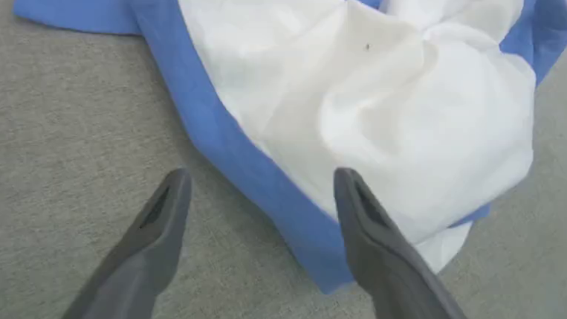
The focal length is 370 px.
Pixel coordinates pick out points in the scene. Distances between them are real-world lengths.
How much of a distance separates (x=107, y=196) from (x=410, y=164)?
5.56 inches

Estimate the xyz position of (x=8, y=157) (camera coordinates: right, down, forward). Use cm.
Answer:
(-12.2, -0.1, 15.0)

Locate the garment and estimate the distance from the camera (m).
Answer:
(367,87), 0.183 m

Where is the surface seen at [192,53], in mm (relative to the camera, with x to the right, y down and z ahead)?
(-47, -55, 183)

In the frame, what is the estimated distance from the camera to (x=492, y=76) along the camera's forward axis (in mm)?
210

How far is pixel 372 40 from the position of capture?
0.193m

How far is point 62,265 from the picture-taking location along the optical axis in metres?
0.146

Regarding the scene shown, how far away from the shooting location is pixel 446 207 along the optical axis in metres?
0.182

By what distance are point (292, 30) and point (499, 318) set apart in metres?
0.233

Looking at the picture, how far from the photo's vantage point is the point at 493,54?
0.215m

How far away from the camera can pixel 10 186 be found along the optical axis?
0.147 m

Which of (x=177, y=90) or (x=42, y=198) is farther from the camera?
(x=177, y=90)

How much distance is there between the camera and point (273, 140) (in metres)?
0.175

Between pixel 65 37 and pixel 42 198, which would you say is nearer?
pixel 42 198

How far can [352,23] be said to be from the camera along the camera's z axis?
0.197 m

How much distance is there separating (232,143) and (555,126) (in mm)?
373

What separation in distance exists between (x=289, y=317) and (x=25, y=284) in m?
0.121
